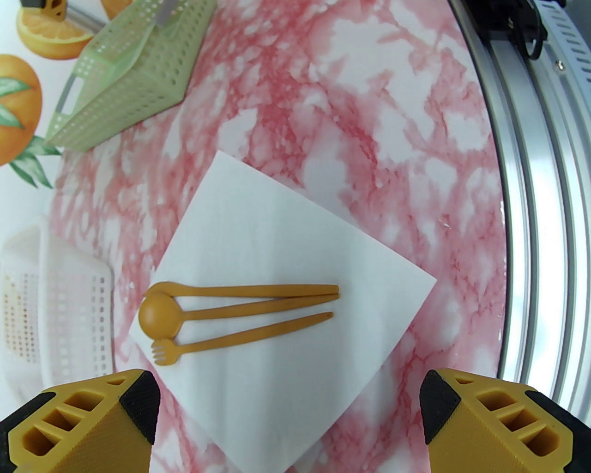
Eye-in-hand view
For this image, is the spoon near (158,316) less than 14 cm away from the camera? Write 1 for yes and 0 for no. 0
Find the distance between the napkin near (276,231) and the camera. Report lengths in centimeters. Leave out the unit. 21.6
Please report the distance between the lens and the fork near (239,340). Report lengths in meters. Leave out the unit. 0.211
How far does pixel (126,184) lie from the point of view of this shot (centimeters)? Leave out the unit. 32.5
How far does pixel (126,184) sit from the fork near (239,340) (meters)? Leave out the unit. 0.233
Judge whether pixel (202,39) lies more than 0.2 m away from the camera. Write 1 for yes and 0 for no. 1
